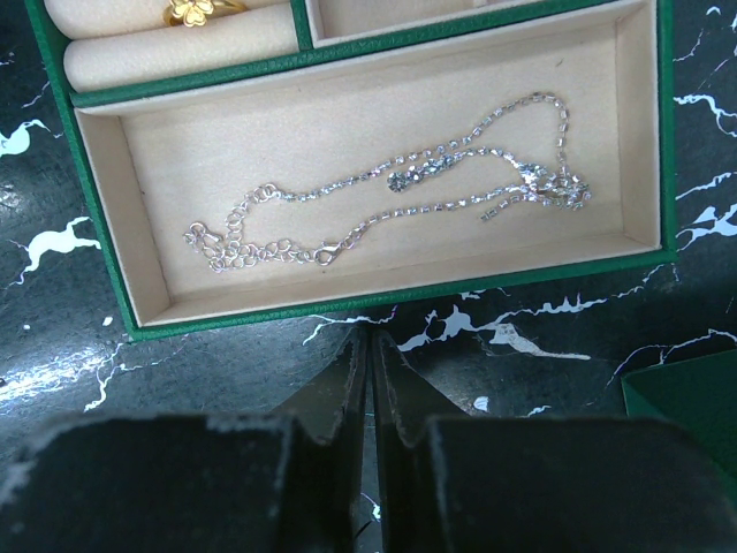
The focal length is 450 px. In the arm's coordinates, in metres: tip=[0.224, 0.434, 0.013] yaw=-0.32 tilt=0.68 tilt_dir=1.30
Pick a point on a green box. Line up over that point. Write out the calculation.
Green box: at (52, 43)
Spot straight below the gripper: (368, 337)
Gap right in the picture: about -0.080 m
Gap up in the picture: about 0.086 m
Picture right, in the arm's axes = (cos(yaw), sin(yaw)) = (cos(-0.32), sin(-0.32)) = (0.949, -0.315)
Picture up, in the arm's axes = (-sin(yaw), cos(yaw)) = (0.315, 0.949)
Move = gap right * picture right + gap up * picture up = -0.080 * (0.949, -0.315) + 0.086 * (0.315, 0.949) = (-0.049, 0.107) m
New position = tip + move = (0.224, 0.434) + (-0.049, 0.107) = (0.175, 0.541) m
Distance to move = sqrt((-0.049)^2 + 0.107^2) = 0.118 m
Already lined up (within 0.02 m)? 0.118 >= 0.02, so no
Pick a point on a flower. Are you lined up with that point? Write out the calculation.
Flower: at (192, 16)
Spot straight below the gripper: (368, 337)
Gap right in the picture: about -0.042 m
Gap up in the picture: about 0.091 m
Picture right, in the arm's axes = (cos(yaw), sin(yaw)) = (cos(-0.32), sin(-0.32)) = (0.949, -0.315)
Picture up, in the arm's axes = (-sin(yaw), cos(yaw)) = (0.315, 0.949)
Move = gap right * picture right + gap up * picture up = -0.042 * (0.949, -0.315) + 0.091 * (0.315, 0.949) = (-0.011, 0.100) m
New position = tip + move = (0.224, 0.434) + (-0.011, 0.100) = (0.213, 0.534) m
Distance to move = sqrt((-0.011)^2 + 0.100^2) = 0.101 m
Lined up (within 0.02 m)? 0.101 >= 0.02, so no
